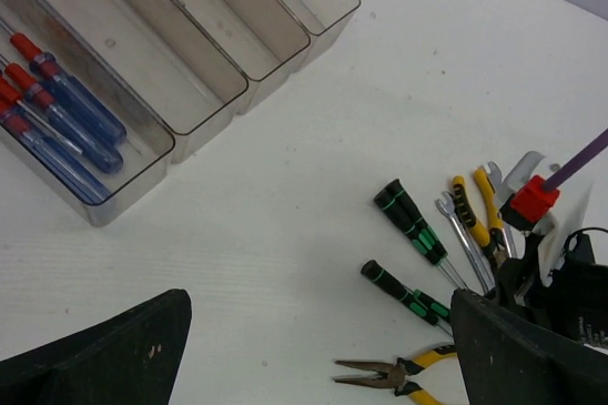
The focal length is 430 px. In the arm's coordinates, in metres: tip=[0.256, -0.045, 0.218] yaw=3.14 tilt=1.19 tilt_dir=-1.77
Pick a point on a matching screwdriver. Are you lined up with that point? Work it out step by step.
Matching screwdriver: pixel (104, 155)
Where the gripper would land if it went straight down: (209, 337)
Error right in the image ≈ -0.090 m
Error up in the image ≈ 0.133 m
Image right, in the arm's axes = (cos(yaw), sin(yaw)) = (cos(3.14), sin(3.14)) = (-1.000, 0.002)
Image up, in the arm's axes = (-sin(yaw), cos(yaw)) = (-0.002, -1.000)
Move = error right × image right + error up × image up = -0.090 × (-1.000, 0.002) + 0.133 × (-0.002, -1.000) = (0.090, -0.133) m
Goal = tip + move = (0.256, -0.045) + (0.090, -0.133) = (0.346, -0.178) m
Distance to move = √(0.090² + (-0.133)²) = 0.161 m
Lined up (within 0.02 m)? 0.161 ≥ 0.02, so no
